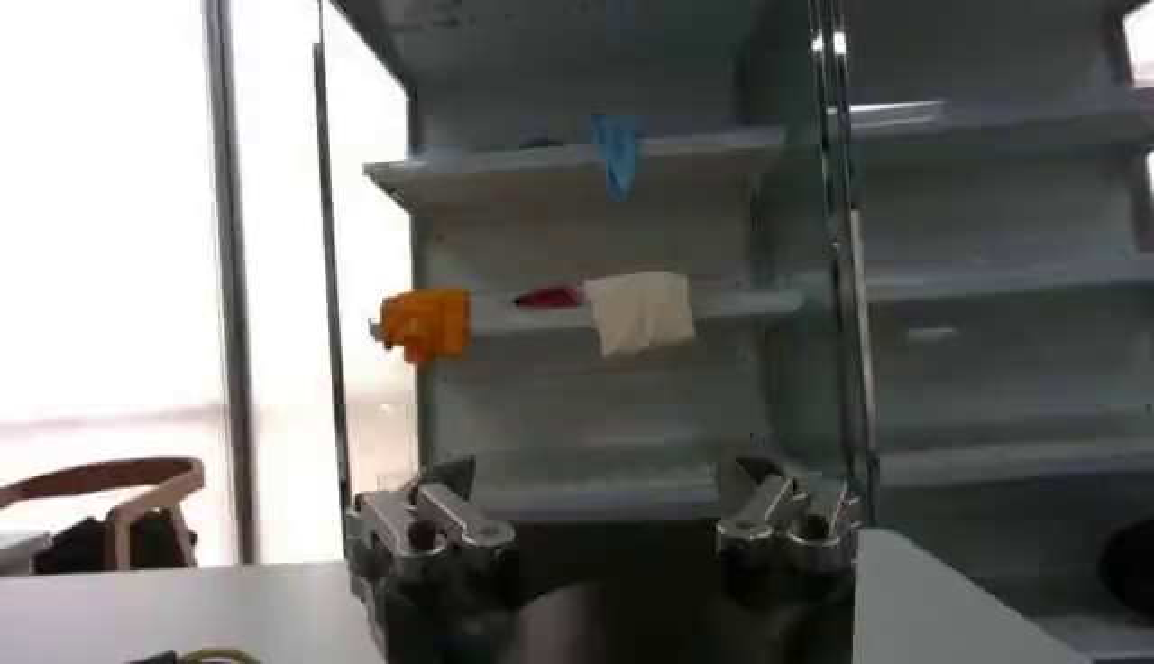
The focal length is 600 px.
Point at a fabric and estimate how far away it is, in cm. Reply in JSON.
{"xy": [642, 313], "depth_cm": 119.1}
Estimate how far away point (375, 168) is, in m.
1.29
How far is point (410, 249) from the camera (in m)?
1.63
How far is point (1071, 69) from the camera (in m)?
1.53
